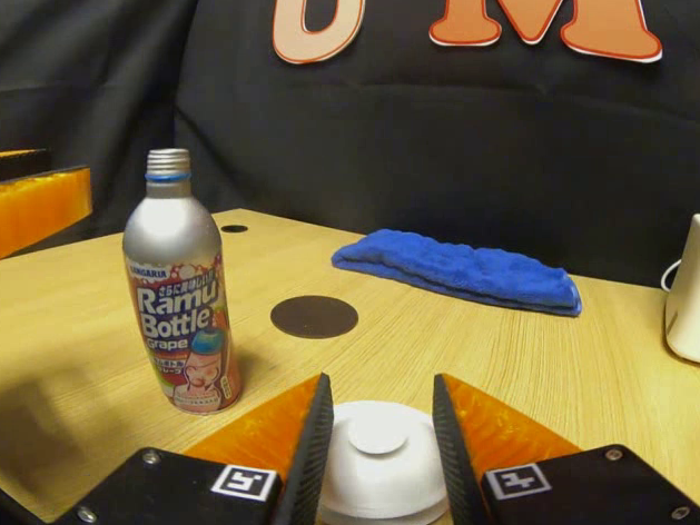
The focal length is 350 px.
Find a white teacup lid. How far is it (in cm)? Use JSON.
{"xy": [380, 467], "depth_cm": 10.1}
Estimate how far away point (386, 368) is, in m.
0.287
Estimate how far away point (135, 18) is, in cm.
64.4
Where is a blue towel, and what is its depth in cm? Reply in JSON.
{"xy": [457, 273], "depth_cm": 46.4}
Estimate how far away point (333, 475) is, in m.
0.100
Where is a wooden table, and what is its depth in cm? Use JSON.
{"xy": [609, 374], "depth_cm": 25.7}
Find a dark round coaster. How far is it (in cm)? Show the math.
Pixel: (313, 316)
Edges: (270, 317), (358, 317)
Span in pixels = 358 - 270 = 88 px
Physical span ~ 9.7 cm
Distance from the camera = focal length * physical span / span in pixels = 350 * 9.7 / 88 = 38.6 cm
